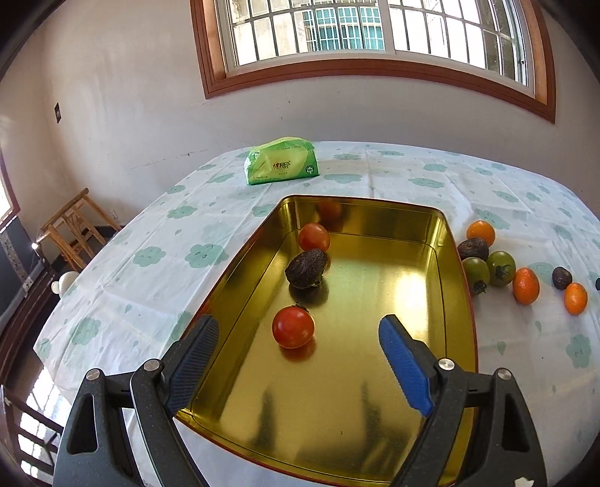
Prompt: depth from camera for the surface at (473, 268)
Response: 6.4 inches.

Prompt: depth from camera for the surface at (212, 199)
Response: 15.7 inches.

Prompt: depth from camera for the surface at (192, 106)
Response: 32.2 inches.

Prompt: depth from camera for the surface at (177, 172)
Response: 42.1 inches.

